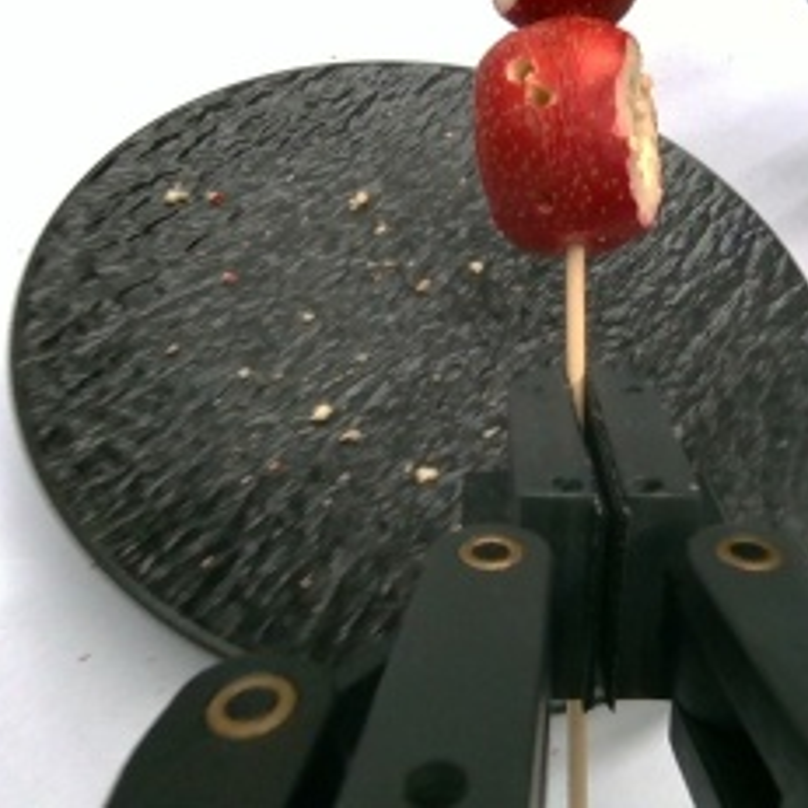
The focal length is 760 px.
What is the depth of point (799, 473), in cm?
18.6
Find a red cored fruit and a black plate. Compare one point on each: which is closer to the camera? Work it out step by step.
Red cored fruit: pixel (564, 113), depth ≈ 9.1 cm
Black plate: pixel (236, 306), depth ≈ 19.5 cm
Comparison: 9.1 < 19.5
Answer: red cored fruit
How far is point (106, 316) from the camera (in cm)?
17.9
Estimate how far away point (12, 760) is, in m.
0.140
